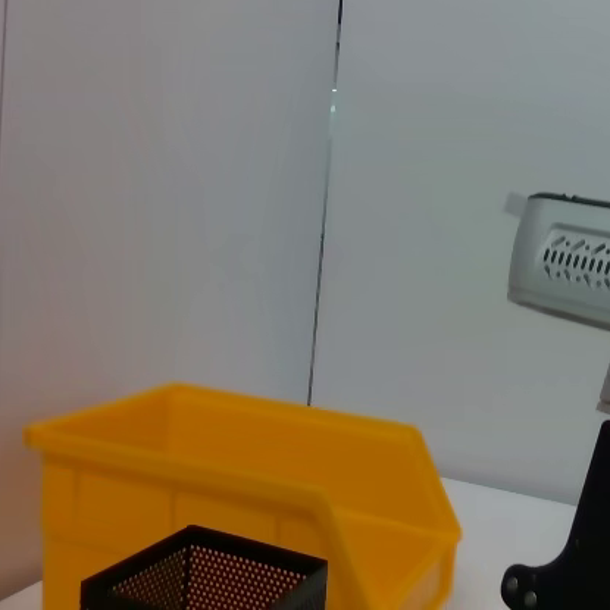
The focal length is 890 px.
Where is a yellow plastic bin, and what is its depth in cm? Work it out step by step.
Location: (341, 488)
Endpoints: (43, 497), (446, 497)
Size in the image = 446 − 43 = 403 px
Physical size ≈ 23.1 cm
Depth = focal length × physical size ÷ size in the image = 890 × 23.1 ÷ 403 = 51.0 cm
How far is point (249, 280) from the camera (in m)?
0.779
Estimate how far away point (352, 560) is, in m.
0.427
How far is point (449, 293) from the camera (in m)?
0.843
